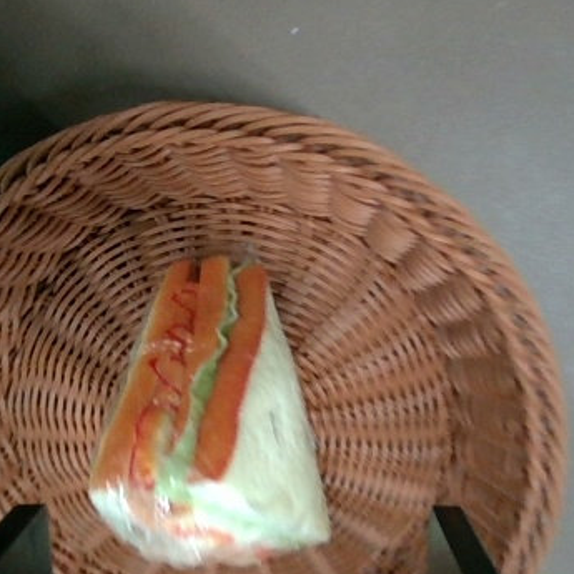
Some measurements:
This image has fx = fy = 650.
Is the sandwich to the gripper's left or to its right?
left
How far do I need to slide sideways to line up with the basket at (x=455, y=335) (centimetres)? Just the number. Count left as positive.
-8
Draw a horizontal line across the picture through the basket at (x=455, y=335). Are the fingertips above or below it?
below
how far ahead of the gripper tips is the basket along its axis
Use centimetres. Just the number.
13
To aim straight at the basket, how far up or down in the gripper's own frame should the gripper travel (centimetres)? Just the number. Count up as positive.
+2
